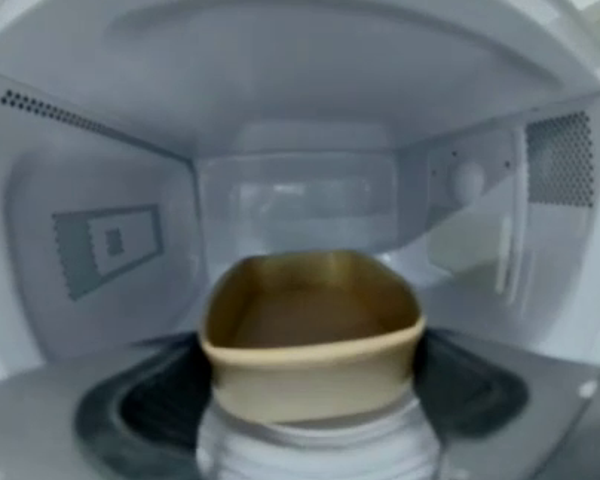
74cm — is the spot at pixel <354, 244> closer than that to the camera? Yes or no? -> Yes
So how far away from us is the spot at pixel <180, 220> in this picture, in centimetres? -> About 24.6cm
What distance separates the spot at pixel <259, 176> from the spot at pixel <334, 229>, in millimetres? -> About 125mm
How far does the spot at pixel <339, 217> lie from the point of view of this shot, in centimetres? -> About 30.3cm
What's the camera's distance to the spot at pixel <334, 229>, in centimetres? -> About 30.7cm
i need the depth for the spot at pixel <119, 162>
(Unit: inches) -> About 5.5in
